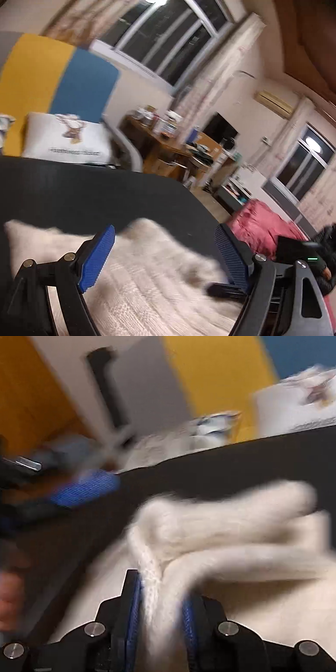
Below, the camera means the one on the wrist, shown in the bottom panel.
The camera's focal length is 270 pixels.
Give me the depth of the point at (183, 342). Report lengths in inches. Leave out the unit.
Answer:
39.4
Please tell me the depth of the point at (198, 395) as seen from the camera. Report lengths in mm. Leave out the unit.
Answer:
1101
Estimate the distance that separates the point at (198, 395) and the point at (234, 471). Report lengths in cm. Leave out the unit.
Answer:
75.2
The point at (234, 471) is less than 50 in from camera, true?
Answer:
Yes
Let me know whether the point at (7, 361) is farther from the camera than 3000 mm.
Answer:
No
